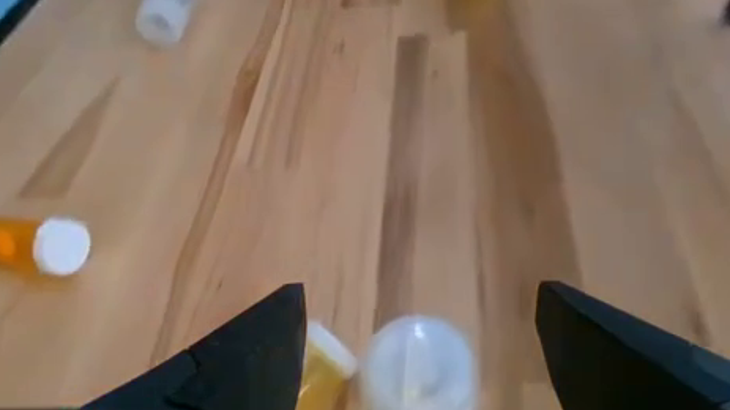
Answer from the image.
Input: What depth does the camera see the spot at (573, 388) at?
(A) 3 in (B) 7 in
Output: (A) 3 in
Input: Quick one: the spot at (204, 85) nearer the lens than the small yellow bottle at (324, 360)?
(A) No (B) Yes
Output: (A) No
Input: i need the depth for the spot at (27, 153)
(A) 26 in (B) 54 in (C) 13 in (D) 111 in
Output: (C) 13 in
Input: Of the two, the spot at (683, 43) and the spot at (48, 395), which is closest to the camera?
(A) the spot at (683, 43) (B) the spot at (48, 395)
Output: (B) the spot at (48, 395)
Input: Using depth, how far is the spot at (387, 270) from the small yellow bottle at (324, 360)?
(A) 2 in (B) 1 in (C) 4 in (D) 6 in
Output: (A) 2 in
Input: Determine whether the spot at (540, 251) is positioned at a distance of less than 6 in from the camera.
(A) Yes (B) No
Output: (B) No
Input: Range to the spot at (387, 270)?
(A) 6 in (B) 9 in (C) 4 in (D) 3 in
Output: (B) 9 in
